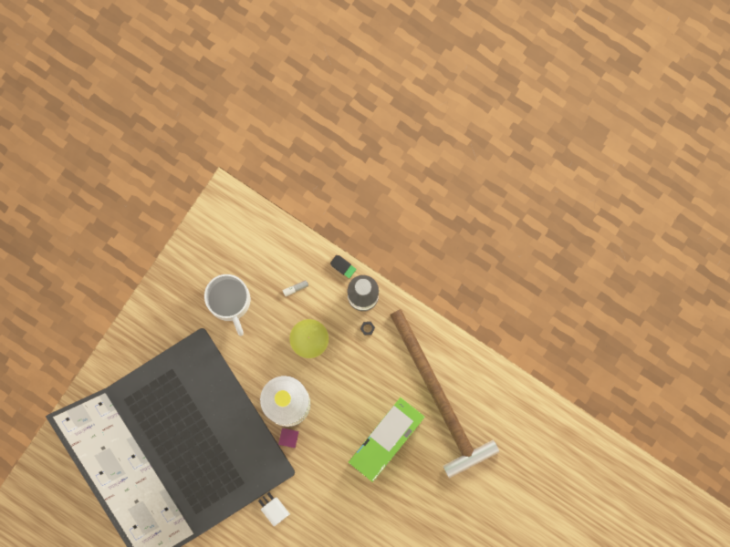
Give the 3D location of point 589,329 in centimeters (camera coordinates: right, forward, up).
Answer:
(50.0, 556.7, -12.5)

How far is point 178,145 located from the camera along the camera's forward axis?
5602 millimetres

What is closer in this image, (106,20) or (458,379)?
(458,379)

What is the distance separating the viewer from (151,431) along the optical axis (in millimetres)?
4824

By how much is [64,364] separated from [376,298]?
1100mm

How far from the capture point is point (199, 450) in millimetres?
4821

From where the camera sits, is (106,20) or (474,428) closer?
(474,428)

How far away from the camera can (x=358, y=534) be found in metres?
4.821

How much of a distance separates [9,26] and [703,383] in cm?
175.1

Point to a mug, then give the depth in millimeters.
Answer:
[227,299], 4855 millimeters

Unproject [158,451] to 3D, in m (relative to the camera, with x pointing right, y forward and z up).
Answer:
(-0.399, 4.821, -0.345)

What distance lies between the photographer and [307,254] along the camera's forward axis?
4.866 m

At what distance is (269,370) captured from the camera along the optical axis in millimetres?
4847

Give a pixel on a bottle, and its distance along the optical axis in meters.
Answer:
[285, 401], 4.532 meters

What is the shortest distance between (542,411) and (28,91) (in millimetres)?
1505

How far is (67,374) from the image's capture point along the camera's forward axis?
18.237ft

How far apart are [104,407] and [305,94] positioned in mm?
1111

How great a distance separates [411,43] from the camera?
221.32 inches
